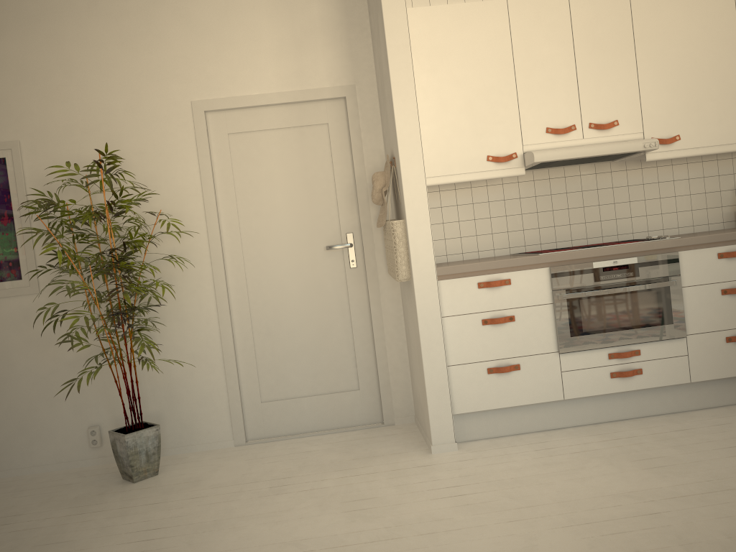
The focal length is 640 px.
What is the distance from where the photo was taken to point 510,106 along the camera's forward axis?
137 inches

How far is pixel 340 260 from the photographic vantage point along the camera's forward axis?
381 centimetres

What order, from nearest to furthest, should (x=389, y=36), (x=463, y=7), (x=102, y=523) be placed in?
1. (x=102, y=523)
2. (x=389, y=36)
3. (x=463, y=7)

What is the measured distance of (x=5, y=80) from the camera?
3618 millimetres

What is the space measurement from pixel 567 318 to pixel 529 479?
0.91 metres

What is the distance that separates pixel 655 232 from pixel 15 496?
3903 millimetres

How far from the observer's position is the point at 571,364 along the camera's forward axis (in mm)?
3307

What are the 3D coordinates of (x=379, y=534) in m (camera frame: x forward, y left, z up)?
(2.39, -0.04, -0.98)

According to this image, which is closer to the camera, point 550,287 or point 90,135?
point 550,287

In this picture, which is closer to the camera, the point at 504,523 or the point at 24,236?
the point at 504,523

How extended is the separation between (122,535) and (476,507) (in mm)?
1464

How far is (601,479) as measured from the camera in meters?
2.66

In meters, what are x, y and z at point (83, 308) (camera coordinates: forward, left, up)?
(3.68, 1.64, -0.22)

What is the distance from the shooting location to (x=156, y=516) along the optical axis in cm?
282

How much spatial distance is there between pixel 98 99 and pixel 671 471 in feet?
11.4

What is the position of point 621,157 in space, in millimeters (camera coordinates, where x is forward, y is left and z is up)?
(3703, -1472, 660)

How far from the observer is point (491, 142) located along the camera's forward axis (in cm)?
348

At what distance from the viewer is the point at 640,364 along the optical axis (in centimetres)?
333

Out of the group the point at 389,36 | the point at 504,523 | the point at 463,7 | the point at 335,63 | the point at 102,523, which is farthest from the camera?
the point at 335,63

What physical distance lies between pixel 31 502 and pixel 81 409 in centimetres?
61

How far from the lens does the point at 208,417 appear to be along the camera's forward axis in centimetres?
374

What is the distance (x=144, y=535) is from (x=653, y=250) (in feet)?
9.13
